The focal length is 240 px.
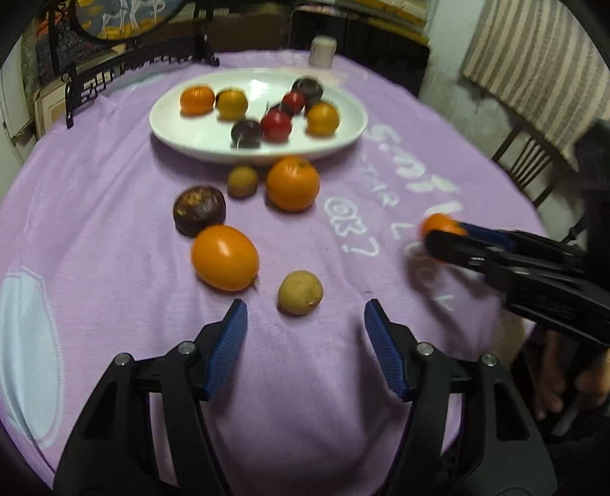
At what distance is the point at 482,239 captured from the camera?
0.133m

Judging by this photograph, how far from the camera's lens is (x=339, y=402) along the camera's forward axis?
103 millimetres

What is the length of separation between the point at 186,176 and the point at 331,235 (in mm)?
137

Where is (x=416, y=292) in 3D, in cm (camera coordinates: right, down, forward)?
(8.0, 3.6, 15.4)

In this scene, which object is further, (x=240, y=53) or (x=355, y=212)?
(x=240, y=53)

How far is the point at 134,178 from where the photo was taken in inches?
6.63

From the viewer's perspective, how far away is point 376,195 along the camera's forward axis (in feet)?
0.684

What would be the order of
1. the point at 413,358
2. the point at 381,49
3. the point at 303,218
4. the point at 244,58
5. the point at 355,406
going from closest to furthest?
the point at 413,358 → the point at 355,406 → the point at 303,218 → the point at 244,58 → the point at 381,49

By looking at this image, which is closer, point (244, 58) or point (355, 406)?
point (355, 406)

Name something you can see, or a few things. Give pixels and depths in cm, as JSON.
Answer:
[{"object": "smooth oval orange fruit", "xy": [225, 256], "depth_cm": 11.8}, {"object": "dark brown wrinkled fruit", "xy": [199, 209], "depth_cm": 14.5}]

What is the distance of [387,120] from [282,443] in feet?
1.326

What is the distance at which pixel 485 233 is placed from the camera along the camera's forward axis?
0.132 meters

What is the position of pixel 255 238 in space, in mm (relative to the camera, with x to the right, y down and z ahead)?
(-34, -3, 160)

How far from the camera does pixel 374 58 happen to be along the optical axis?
1191mm

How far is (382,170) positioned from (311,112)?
99 mm

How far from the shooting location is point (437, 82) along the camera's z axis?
1.165 m

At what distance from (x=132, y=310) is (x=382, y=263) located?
0.570ft

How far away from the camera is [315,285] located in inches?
4.94
